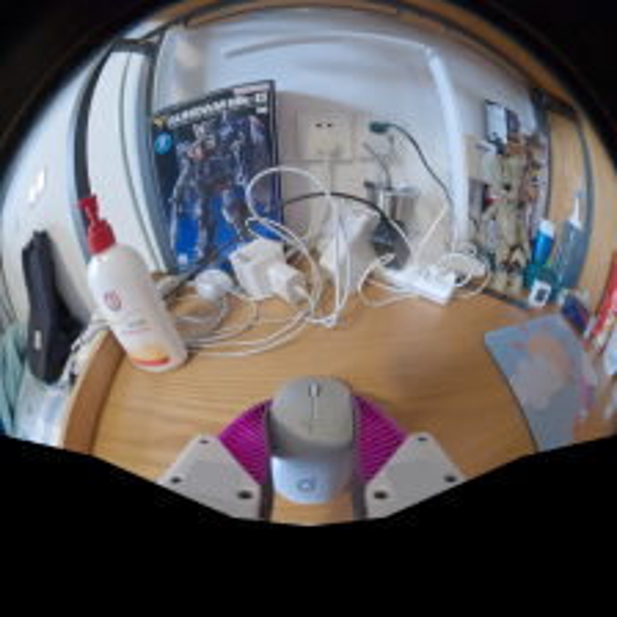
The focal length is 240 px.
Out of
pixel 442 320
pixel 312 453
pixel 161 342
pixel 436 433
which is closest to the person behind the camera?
pixel 312 453

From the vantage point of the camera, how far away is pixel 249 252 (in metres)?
0.372

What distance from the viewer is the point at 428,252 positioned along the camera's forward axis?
425 millimetres

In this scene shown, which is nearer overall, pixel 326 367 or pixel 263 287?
pixel 326 367

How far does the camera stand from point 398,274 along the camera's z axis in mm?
355

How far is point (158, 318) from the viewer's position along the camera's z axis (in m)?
0.234

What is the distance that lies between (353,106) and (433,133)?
17.8 centimetres

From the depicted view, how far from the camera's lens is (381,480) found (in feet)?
0.226

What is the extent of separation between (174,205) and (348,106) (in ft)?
1.213

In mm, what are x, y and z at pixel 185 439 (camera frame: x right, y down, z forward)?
(-132, 141, 204)

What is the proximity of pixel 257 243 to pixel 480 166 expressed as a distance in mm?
485

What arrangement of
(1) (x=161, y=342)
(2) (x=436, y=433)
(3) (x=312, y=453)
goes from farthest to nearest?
(1) (x=161, y=342) > (2) (x=436, y=433) > (3) (x=312, y=453)

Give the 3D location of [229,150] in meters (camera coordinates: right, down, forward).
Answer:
(-0.124, -0.247, 0.303)

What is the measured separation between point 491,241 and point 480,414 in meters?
0.383

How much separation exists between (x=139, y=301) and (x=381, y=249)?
0.312 m

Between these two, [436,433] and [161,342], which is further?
[161,342]

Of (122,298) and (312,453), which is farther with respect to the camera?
(122,298)

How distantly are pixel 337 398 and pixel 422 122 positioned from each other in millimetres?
524

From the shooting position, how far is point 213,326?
333 mm

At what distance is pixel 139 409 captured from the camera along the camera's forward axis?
0.750ft

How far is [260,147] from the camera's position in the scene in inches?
12.10

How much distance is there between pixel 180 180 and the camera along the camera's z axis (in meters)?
0.322

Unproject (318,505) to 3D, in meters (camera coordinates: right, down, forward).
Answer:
(0.008, 0.169, 0.153)
